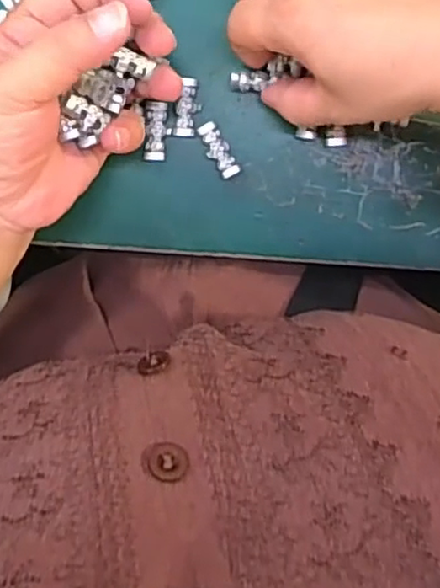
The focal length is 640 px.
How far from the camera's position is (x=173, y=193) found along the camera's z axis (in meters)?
0.325

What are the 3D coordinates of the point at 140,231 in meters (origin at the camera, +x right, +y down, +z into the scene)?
(-0.041, -0.034, 0.328)

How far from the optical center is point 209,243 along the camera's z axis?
331mm

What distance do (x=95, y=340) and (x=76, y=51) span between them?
0.155 m

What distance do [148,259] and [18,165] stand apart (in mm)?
117

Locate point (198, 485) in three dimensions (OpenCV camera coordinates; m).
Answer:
(-0.007, 0.058, 0.222)

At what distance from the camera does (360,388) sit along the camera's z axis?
0.240 meters

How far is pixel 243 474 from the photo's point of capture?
0.224m

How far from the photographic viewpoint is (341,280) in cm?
35.5

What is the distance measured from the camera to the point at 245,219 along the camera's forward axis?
0.329m

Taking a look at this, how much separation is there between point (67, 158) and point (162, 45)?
0.065m

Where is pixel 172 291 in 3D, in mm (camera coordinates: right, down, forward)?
(-24, -3, 328)

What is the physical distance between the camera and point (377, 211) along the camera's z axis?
0.331 m

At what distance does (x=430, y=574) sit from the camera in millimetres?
203

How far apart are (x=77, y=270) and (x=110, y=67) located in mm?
131

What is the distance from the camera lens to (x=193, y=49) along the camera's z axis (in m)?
0.313
